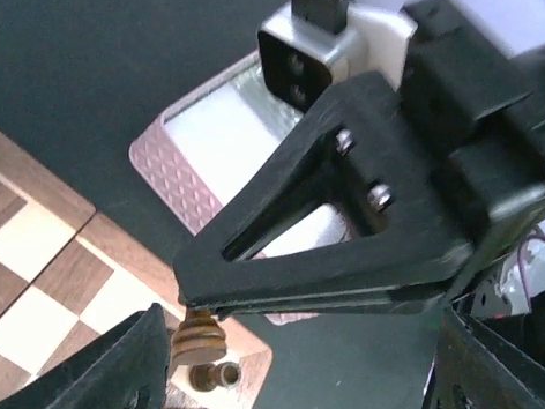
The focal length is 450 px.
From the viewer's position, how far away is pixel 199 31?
0.388 m

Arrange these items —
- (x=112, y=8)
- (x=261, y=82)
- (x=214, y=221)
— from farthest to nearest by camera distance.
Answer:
(x=261, y=82), (x=112, y=8), (x=214, y=221)

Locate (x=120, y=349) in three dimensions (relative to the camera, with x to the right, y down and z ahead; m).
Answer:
(-0.025, 0.024, 0.077)

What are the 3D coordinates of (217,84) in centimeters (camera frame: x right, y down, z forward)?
(-4.2, -9.3, 35.3)

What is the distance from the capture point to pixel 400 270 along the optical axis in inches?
4.49

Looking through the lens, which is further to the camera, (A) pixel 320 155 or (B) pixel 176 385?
(B) pixel 176 385

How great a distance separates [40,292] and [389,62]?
0.195 m

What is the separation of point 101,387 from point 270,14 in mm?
449

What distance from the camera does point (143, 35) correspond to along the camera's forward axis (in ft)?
1.151

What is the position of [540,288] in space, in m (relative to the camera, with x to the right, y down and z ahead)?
(0.383, 0.120, 0.626)

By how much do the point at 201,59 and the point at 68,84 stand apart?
0.382 ft

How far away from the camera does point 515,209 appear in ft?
0.324

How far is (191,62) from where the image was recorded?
371mm

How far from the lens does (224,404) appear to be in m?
0.269

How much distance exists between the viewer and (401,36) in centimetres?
15.7

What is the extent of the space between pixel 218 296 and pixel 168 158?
0.174m

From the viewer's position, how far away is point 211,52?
0.389m

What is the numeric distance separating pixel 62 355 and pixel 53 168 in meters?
0.111

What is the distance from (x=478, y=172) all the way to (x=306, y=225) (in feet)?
0.939

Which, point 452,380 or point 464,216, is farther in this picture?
point 464,216

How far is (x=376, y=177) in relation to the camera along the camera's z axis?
12.3 cm

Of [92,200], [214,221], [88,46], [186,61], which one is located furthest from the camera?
[186,61]

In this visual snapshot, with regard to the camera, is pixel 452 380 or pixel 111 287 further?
pixel 111 287
